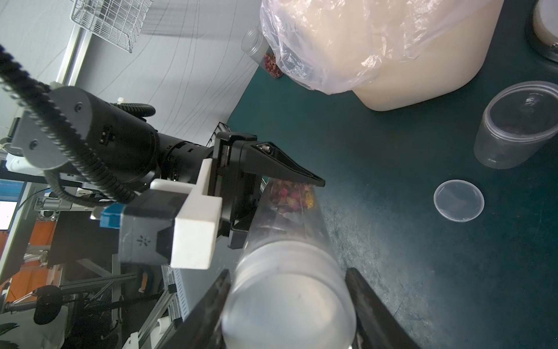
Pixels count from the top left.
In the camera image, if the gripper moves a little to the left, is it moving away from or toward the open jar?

Away from

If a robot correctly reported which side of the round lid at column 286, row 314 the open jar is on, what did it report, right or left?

Right

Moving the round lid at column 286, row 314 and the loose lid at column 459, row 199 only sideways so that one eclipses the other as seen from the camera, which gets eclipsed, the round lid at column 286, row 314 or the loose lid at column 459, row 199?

The loose lid

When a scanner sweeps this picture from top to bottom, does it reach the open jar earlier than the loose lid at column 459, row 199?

Yes

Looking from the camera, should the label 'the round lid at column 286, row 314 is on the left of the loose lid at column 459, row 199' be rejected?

No

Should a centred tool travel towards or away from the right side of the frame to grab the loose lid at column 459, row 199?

Towards

